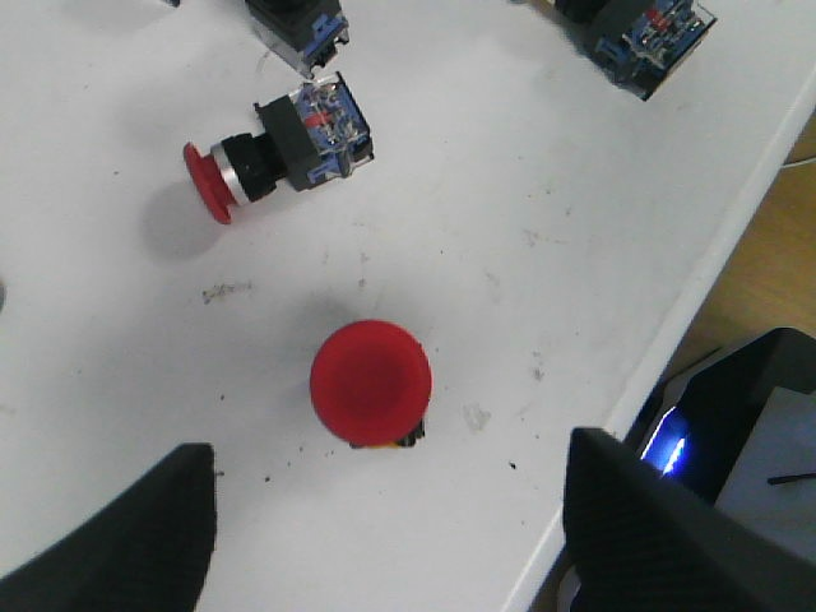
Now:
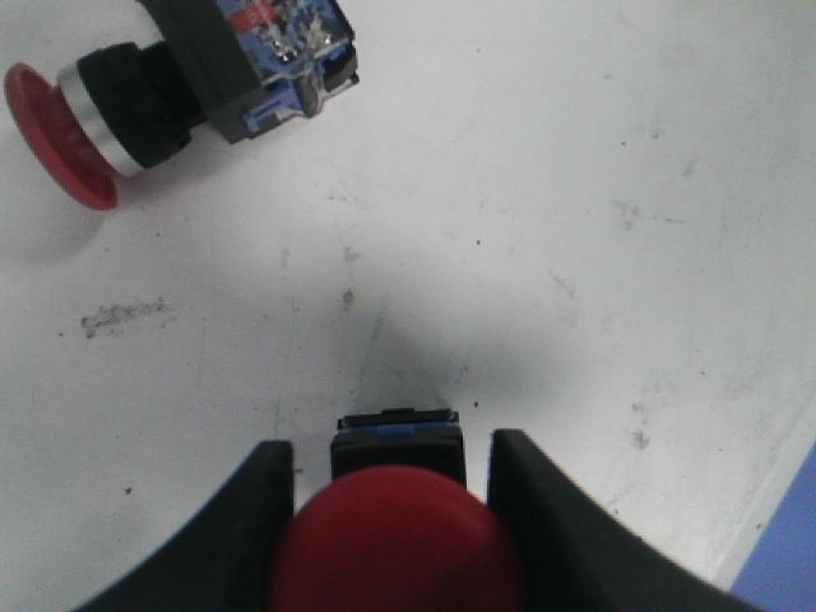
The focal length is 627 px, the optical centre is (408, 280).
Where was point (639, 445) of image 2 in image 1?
[537, 378]
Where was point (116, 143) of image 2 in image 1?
[239, 186]
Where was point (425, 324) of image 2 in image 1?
[407, 300]
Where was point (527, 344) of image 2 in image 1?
[470, 314]
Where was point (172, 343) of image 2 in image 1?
[255, 308]
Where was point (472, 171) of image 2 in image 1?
[439, 210]
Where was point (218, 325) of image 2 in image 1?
[283, 298]
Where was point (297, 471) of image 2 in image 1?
hidden
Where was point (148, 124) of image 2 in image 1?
[256, 175]
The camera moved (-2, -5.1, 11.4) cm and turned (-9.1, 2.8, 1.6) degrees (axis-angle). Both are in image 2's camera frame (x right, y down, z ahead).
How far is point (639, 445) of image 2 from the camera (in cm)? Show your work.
In image 1: (537, 378)
Lens distortion: small
Without the rotation = (537, 378) rotated by (9.1, -2.8, -1.6) degrees = (505, 274)
Disparity in y = 274 − 445 = -171 px
Pixels from centre = 274 − 280 = -6 px
Depth = (focal length × move down − pixels from centre × move ahead) / disparity = (627 × (-5.1) − (-6) × 11.4) / (-171) = (-3197.7 − (-68.4)) / (-171) = -3129.3 / (-171) = 18.3 cm
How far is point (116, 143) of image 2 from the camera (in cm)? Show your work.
In image 1: (239, 186)
Lens distortion: small
Without the rotation = (239, 186) rotated by (9.1, -2.8, -1.6) degrees = (194, 84)
Disparity in x = 194 − 116 = 78 px
Pixels from centre = 194 − 408 = -214 px
Depth = (focal length × move right − pixels from centre × move ahead) / disparity = (627 × (-2) − (-214) × 11.4) / 78 = (-1254 − (-2439.6)) / 78 = 1185.6 / 78 = 15.2 cm
